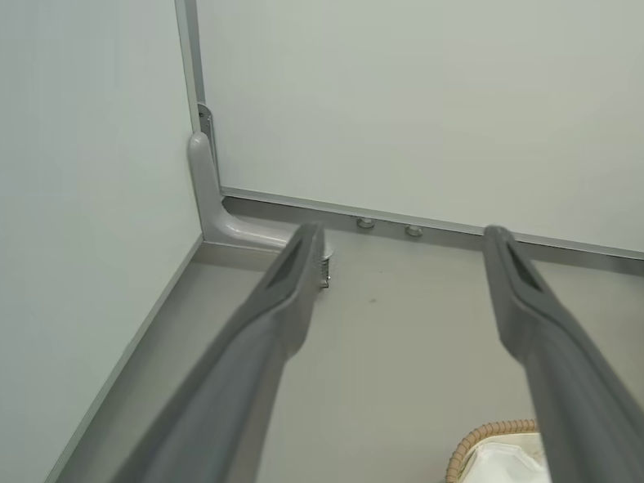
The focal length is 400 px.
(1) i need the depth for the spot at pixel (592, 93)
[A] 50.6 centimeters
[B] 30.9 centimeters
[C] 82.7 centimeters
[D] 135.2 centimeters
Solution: A
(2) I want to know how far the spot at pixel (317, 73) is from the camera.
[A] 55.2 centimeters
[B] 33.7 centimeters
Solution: A
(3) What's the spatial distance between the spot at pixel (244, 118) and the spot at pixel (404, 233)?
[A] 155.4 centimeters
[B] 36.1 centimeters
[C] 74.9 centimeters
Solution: B
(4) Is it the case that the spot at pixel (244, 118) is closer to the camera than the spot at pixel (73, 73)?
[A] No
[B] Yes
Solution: A
